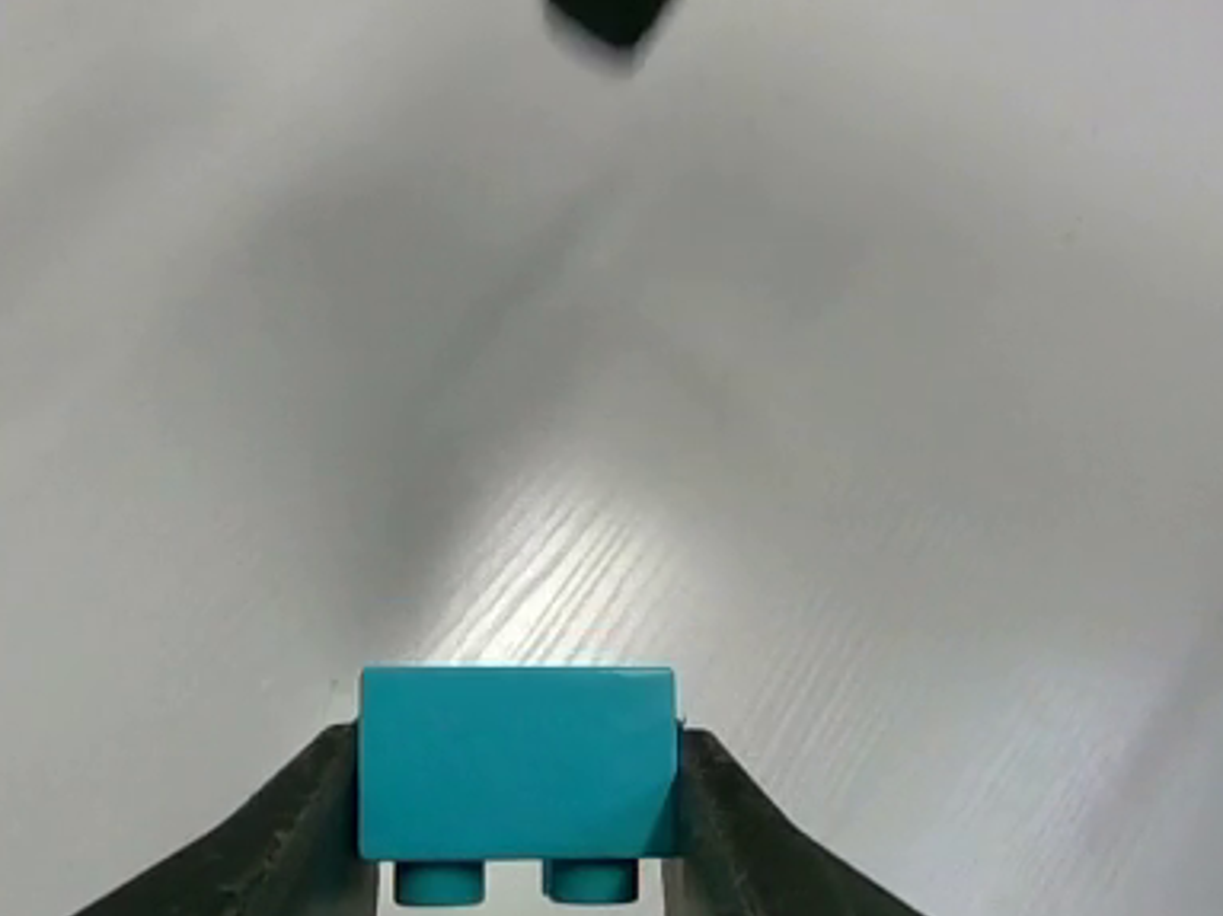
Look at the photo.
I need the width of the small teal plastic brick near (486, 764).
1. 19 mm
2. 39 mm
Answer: 1
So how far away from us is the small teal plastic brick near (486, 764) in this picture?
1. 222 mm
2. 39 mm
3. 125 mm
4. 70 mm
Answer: 3
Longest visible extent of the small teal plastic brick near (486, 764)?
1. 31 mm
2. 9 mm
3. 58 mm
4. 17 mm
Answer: 1
